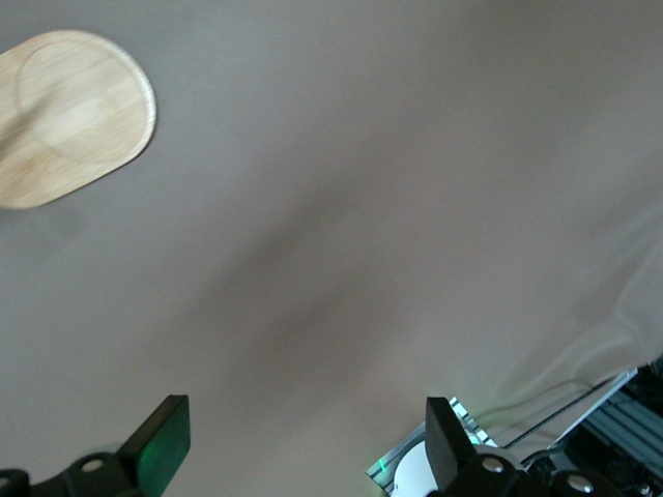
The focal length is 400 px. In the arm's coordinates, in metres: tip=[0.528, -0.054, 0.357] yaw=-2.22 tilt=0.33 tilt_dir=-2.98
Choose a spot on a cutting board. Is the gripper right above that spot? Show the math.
Cutting board: at (77, 98)
Spot straight below the gripper: (254, 215)
Gap right in the image ~ -0.171 m
Gap up in the image ~ 0.139 m
Image right, in the arm's axes = (cos(yaw), sin(yaw)) = (cos(-2.22), sin(-2.22)) = (-0.605, -0.797)
Image up, in the arm's axes = (-sin(yaw), cos(yaw)) = (0.797, -0.605)
Move = gap right * image right + gap up * image up = -0.171 * (-0.605, -0.797) + 0.139 * (0.797, -0.605) = (0.214, 0.052) m
Target = tip + move = (0.528, -0.054) + (0.214, 0.052) = (0.742, -0.002) m
Length of the move = sqrt(0.214**2 + 0.052**2) = 0.220 m
Lined up (within 0.02 m)? 0.220 >= 0.02, so no
